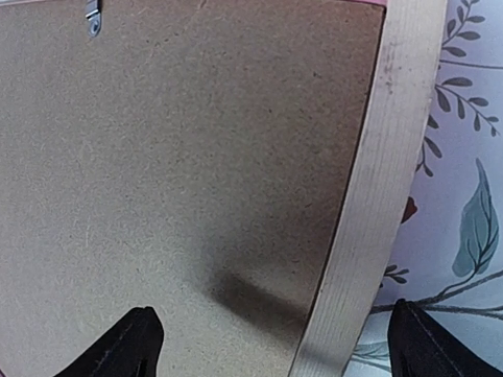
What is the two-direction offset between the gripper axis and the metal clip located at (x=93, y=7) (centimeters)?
left by 7.5 and up by 8.4
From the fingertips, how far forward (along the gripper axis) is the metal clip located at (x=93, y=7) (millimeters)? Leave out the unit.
80
